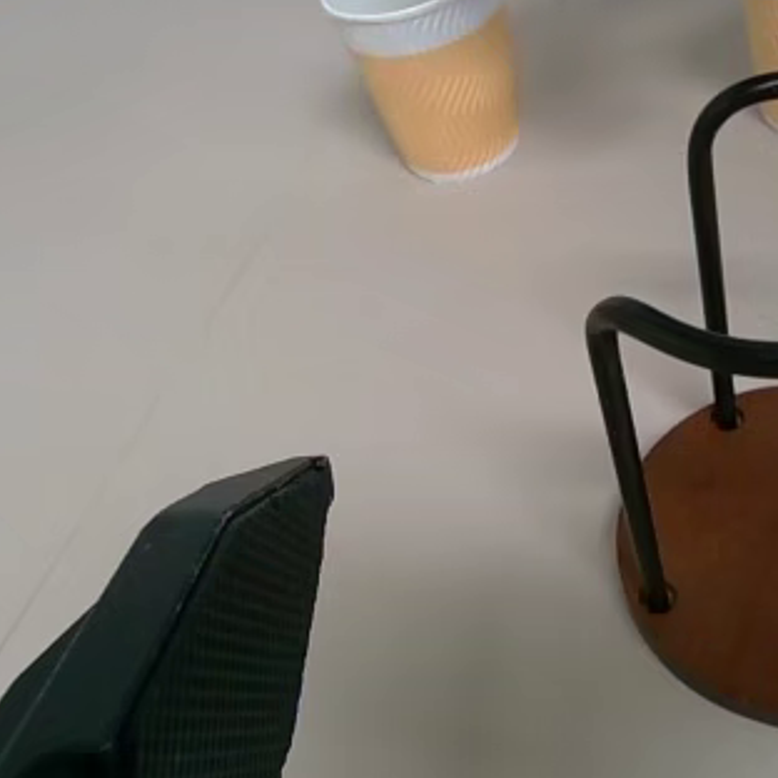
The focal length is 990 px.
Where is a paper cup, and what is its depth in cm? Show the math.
Pixel: (455, 105)
Edges: (359, 68), (511, 42)
Apparent size = √((511 - 359)² + (68 - 42)²) = 154 px
Physical size ≈ 5.8 cm
Depth = focal length · physical size / apparent size = 990 · 5.8 / 154 = 37.3 cm
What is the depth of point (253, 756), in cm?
7.9
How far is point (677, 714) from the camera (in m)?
0.24
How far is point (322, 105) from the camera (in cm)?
45.4
